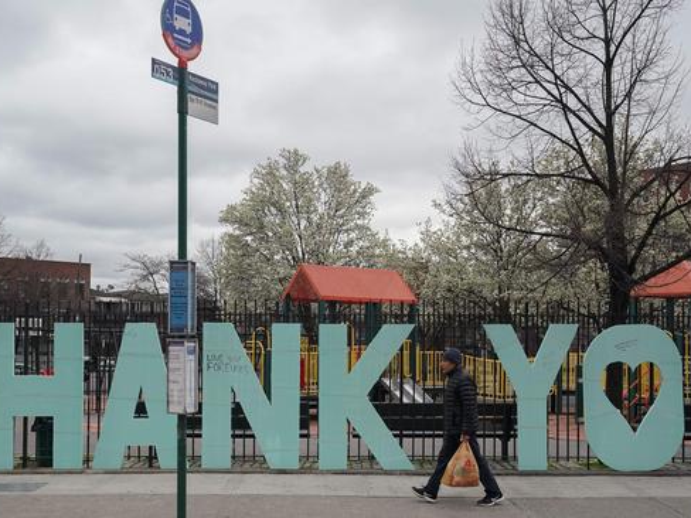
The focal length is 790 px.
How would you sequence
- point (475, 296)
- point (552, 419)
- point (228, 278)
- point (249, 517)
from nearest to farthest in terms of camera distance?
point (249, 517) < point (552, 419) < point (475, 296) < point (228, 278)

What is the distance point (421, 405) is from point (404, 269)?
3175 centimetres

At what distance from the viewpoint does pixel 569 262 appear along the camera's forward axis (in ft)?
44.8

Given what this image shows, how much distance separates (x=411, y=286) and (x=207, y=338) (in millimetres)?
33907

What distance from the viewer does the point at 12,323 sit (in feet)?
35.4

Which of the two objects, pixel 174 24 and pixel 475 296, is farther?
pixel 475 296

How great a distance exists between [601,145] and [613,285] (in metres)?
12.7

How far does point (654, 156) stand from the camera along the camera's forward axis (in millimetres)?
21024

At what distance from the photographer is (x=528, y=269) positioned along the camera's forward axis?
1556 cm

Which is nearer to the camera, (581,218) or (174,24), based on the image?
(174,24)

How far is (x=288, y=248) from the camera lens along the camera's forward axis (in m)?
42.0

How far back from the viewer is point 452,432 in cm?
884

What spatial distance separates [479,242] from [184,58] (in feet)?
97.0

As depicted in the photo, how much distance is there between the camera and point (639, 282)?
13.1m

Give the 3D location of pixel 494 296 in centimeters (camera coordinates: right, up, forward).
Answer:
(629, -158, 3353)

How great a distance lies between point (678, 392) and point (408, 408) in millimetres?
3879

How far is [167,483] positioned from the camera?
9888mm

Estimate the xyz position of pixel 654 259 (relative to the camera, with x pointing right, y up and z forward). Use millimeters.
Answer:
(6629, -16, 17128)

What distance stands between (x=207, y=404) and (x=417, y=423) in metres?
3.31

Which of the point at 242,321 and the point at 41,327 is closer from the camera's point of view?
the point at 41,327

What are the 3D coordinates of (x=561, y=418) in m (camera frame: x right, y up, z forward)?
(5.24, -3.87, 19.36)

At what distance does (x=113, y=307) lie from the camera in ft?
38.8

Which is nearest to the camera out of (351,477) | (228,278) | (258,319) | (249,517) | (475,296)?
(249,517)
